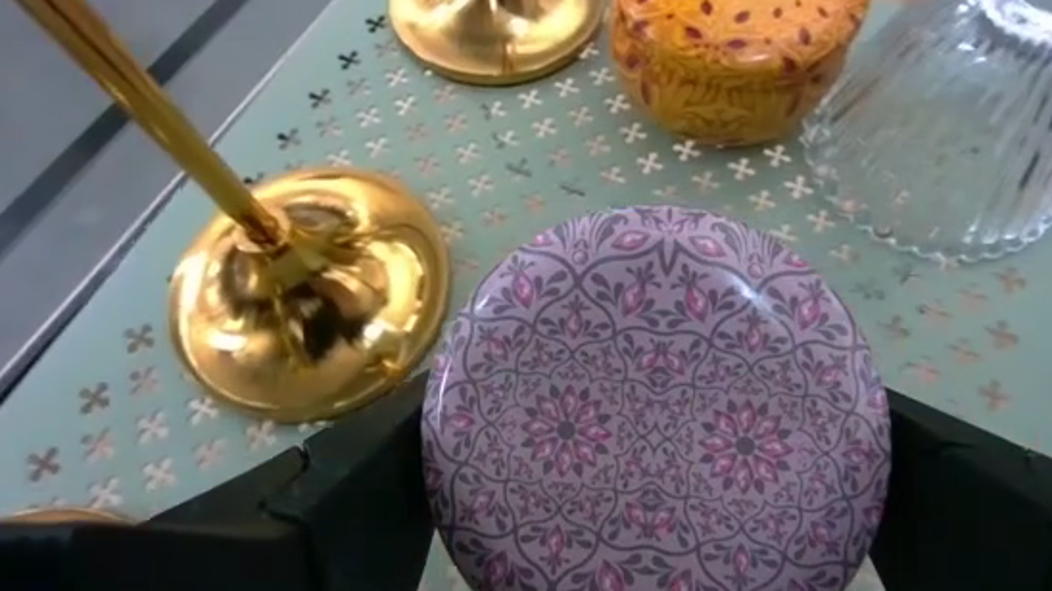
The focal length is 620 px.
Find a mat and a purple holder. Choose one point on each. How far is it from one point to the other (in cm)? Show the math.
Mat: pixel (139, 378), depth ~ 14.2 cm
Purple holder: pixel (659, 415), depth ~ 7.8 cm
Gap across the image ~ 11.2 cm
Depth gap = 14.2 - 7.8 = 6.4 cm
Distance = sqrt(gap across the image**2 + depth gap**2) = sqrt(11.2**2 + 6.4**2) = 12.9 cm
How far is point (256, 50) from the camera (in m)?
1.58
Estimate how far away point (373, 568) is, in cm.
7.4
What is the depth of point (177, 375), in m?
0.14
